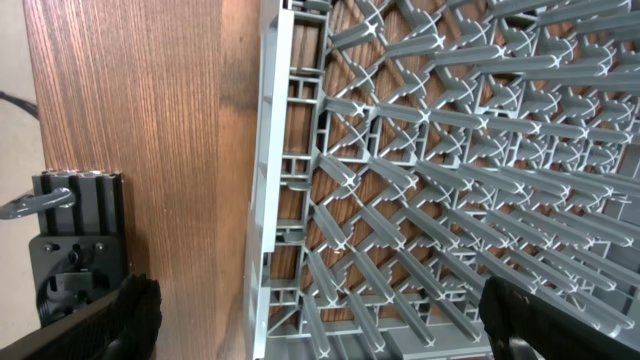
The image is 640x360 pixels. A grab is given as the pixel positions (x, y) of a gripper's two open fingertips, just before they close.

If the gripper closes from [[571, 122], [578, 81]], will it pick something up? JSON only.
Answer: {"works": false, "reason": "blocked"}

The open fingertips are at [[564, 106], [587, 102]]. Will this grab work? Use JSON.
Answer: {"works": true}

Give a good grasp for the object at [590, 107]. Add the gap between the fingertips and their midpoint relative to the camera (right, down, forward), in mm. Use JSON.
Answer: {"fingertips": [[558, 109], [591, 96]], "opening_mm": 45, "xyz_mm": [284, -87, 358]}

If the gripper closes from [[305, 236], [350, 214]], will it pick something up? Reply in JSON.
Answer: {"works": true}

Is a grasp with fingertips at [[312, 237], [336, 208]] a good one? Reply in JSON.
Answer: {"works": true}

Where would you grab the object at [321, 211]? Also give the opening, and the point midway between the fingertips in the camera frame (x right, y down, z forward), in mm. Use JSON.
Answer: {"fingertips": [[309, 233], [341, 211]], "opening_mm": 38, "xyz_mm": [5, 41, 324]}

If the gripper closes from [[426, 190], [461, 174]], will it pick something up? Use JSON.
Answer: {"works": true}

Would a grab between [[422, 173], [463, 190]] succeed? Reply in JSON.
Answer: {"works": false, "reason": "slips"}

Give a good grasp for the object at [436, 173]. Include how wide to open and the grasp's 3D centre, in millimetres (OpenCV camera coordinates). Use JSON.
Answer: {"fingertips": [[420, 193], [466, 170]], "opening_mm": 57, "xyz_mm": [131, 1, 346]}

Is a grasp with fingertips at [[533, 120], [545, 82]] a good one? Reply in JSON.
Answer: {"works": false, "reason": "blocked"}

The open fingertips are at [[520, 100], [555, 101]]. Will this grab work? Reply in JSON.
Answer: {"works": true}

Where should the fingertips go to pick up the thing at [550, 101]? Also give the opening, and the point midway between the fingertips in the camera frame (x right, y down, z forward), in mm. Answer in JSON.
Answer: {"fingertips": [[519, 103], [556, 99]], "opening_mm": 48, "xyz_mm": [236, -86, 348]}

